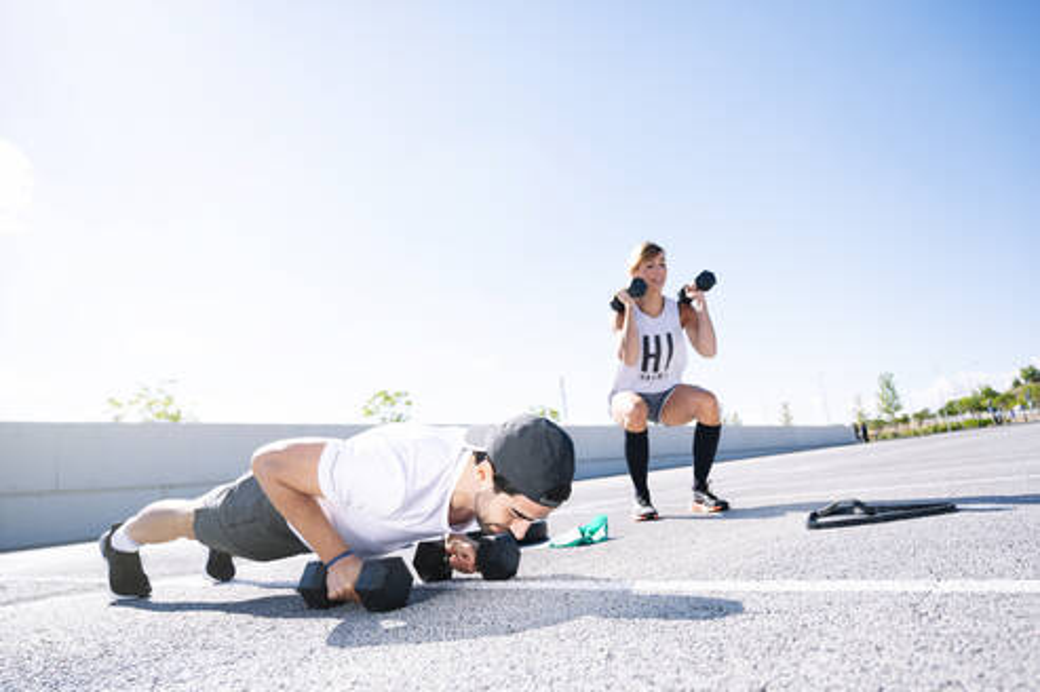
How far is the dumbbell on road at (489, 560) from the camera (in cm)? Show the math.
Opposite edges: (412, 559), (520, 555)
Actual size ≈ 37.2 cm
Size in the image = √((520 − 412)² + (559 − 555)²) = 108 px
Focal length ≈ 630 px
Depth = focal length × actual size ÷ size in the image = 630 × 37.2 ÷ 108 = 217.0 cm
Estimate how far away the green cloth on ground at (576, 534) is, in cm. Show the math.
Opposite edges: (549, 543), (608, 527)
Actual size ≈ 30.7 cm
Size in the image = √((608 − 549)² + (543 − 527)²) = 61 px
Depth = focal length × actual size ÷ size in the image = 630 × 30.7 ÷ 61 = 317.1 cm
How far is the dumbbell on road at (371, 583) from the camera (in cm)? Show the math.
Opposite edges: (298, 584), (413, 584)
Actual size ≈ 34.5 cm
Size in the image = 413 − 298 = 115 px
Depth = focal length × actual size ÷ size in the image = 630 × 34.5 ÷ 115 = 189.0 cm
